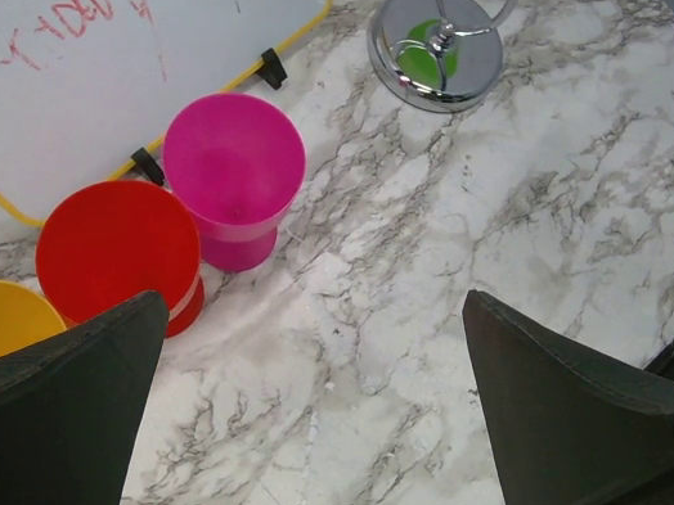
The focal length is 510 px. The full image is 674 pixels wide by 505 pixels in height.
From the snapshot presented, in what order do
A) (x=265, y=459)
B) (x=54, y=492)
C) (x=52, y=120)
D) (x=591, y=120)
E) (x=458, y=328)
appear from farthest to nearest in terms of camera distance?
(x=591, y=120) > (x=458, y=328) > (x=265, y=459) > (x=52, y=120) > (x=54, y=492)

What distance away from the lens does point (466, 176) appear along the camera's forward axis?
1.671 ft

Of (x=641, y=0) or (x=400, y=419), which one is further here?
(x=641, y=0)

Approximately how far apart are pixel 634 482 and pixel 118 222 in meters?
0.295

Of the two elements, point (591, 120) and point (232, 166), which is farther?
point (591, 120)

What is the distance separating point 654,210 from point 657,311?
112mm

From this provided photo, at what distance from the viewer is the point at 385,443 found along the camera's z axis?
0.435 meters

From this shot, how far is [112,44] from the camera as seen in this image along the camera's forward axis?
1.216ft

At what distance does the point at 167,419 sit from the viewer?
0.406m

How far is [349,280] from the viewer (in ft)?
1.513

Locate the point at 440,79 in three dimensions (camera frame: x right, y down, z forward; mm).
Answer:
(105, -176, 506)

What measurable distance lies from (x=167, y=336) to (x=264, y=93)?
0.244 metres

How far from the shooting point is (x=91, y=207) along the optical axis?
0.280 m

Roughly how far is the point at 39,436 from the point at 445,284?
1.380 ft

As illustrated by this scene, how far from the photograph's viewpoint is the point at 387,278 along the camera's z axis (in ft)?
1.538

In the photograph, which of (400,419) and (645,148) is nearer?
(400,419)

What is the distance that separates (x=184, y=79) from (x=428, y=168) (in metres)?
0.244

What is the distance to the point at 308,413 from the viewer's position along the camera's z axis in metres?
0.428

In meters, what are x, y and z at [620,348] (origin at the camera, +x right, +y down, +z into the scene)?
(0.282, 0.096, 0.500)

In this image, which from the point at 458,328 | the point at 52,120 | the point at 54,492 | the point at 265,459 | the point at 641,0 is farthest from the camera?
the point at 641,0

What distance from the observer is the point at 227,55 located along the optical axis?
0.437 metres

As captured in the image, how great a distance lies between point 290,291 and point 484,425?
0.697 feet

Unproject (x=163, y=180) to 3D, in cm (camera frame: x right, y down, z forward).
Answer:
(-15.1, -6.3, 43.9)
